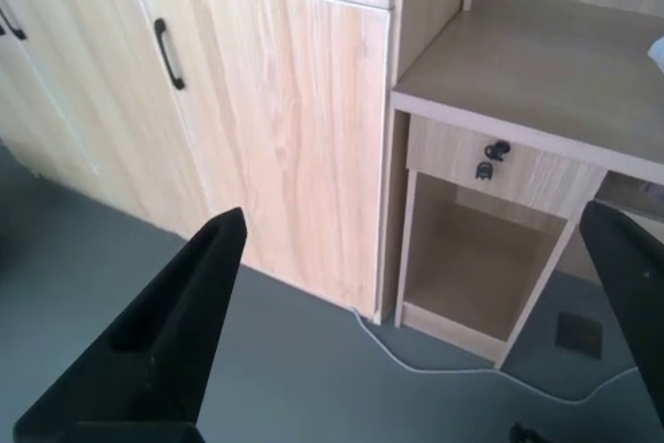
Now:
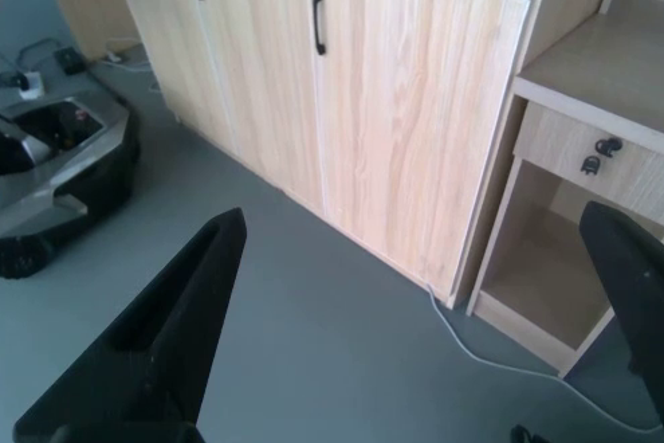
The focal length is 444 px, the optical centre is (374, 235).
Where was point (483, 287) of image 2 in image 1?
[406, 299]
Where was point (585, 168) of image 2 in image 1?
[479, 174]
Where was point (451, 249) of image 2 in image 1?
[365, 269]
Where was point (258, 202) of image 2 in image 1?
[152, 250]
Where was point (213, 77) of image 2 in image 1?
[64, 124]
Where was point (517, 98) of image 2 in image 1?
[398, 113]
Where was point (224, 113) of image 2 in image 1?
[88, 162]
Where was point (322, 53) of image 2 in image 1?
[181, 87]
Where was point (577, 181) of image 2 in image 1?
[474, 187]
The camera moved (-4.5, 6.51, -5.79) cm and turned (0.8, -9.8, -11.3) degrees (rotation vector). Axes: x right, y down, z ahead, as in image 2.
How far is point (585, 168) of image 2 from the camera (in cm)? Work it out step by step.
Same point in image 1: (479, 174)
Lens distortion: small
Corrected for the turn = (479, 174) rotated by (-0.8, 9.8, 11.3) degrees = (573, 208)
Parallax in y = 208 − 168 = 40 px
Pixels from centre = 208 − 235 = -27 px
Depth = (focal length × move down − pixels from centre × move ahead) / parallax = (444 × 6.51 − (-27) × (-5.79)) / 40 = (2890.44 − 156.33) / 40 = 2734.11 / 40 = 68.4 cm
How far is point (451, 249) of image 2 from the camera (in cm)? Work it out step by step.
Same point in image 1: (365, 269)
Lens distortion: small
Corrected for the turn = (365, 269) rotated by (-0.8, 9.8, 11.3) degrees = (434, 281)
Parallax in y = 281 − 249 = 32 px
Pixels from centre = 281 − 235 = 46 px
Depth = (focal length × move down − pixels from centre × move ahead) / parallax = (444 × 6.51 − 46 × (-5.79)) / 32 = (2890.44 − (-266.34)) / 32 = 3156.78 / 32 = 98.6 cm
